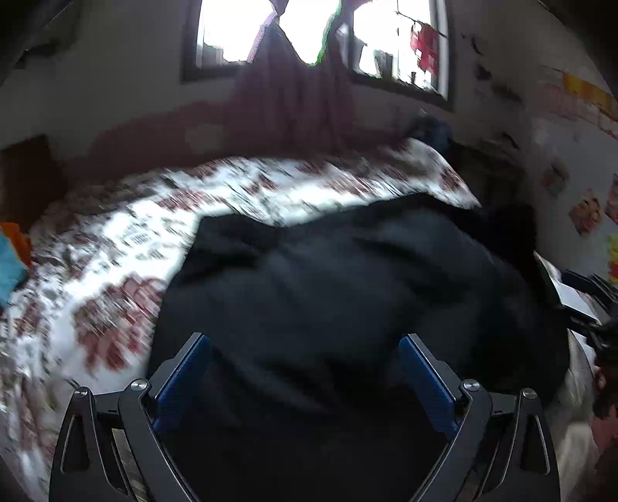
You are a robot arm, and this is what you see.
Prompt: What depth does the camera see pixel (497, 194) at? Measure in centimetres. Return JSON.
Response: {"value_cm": 155.0}

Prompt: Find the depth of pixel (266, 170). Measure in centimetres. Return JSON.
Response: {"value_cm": 81.2}

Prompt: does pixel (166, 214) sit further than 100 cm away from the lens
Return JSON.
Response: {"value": false}

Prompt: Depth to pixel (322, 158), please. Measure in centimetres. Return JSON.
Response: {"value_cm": 99.8}

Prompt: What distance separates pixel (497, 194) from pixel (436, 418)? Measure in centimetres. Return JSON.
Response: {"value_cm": 235.3}

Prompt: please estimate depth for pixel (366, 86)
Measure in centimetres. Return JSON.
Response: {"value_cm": 101.6}

